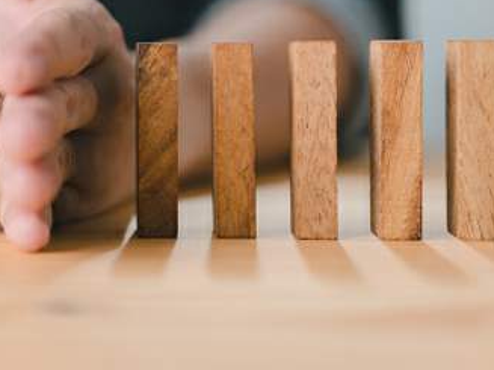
Q: Quick one: depth of the wooden block at pixel [396, 139]? Tell me briefly.
A: In camera coordinates, the wooden block at pixel [396, 139] has a depth of 58.6 cm.
Q: Where along the depth axis is the upright wooden block at pixel [475, 139], counting from the camera? Tell me briefly.
A: The upright wooden block at pixel [475, 139] has a depth from the camera of 58.6 cm.
Q: Depth to the surface at [411, 166], please. Tell me briefly.
A: In this image, the depth of the surface at [411, 166] is roughly 58.5 cm.
